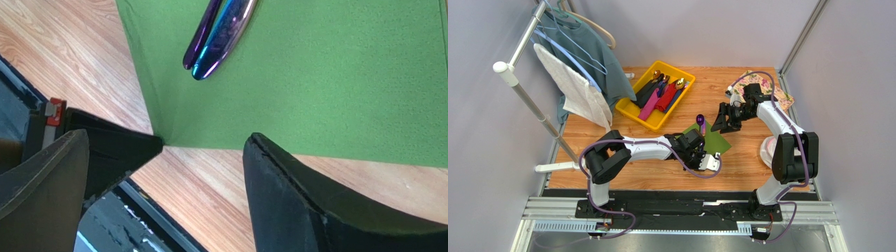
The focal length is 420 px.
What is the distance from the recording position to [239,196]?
315 mm

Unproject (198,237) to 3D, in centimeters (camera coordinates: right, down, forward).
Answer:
(-2.3, 9.5, 36.9)

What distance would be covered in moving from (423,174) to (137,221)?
0.903 ft

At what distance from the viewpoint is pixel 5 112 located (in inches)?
19.80

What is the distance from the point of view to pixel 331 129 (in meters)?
0.245

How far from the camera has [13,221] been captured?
0.077 meters

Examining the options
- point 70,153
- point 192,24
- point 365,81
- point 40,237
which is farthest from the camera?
point 192,24

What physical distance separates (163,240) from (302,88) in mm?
232

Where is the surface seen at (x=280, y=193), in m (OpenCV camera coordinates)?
(0.013, 0.015, 0.101)

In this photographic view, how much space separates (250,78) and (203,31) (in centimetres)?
4.1

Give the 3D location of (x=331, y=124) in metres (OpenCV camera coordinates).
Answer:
(0.059, -0.001, 0.244)

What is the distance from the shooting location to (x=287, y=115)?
25.8 cm

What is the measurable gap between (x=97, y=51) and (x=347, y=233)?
31.4cm

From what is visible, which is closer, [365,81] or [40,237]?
[40,237]

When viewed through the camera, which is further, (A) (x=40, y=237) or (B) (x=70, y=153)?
(B) (x=70, y=153)

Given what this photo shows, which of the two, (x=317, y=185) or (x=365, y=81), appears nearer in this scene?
(x=317, y=185)

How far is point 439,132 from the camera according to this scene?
0.212 meters

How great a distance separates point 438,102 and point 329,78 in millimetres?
51

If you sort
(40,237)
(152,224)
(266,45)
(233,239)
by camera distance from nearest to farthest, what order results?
(40,237) < (266,45) < (233,239) < (152,224)

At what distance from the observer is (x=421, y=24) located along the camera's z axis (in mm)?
195

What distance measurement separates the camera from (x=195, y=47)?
10.57 inches

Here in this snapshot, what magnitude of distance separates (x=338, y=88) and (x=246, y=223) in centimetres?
13.9

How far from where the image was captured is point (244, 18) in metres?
0.238
